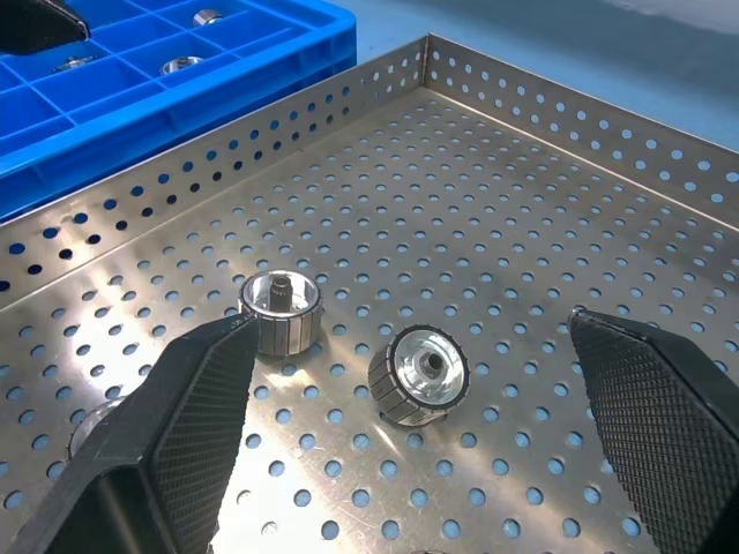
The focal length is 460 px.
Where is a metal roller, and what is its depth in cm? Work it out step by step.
Position in the image: (419, 372)
Edge pixels: (377, 409), (458, 345)
Size in the image = sqrt((458 - 377)**2 + (409 - 345)**2) = 103 px
Real size ~ 4.5 cm
Distance from the camera = focal length * real size / size in the image = 460 * 4.5 / 103 = 20.1 cm
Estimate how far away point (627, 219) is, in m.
0.303
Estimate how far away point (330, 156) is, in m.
0.345
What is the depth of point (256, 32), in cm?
39.7
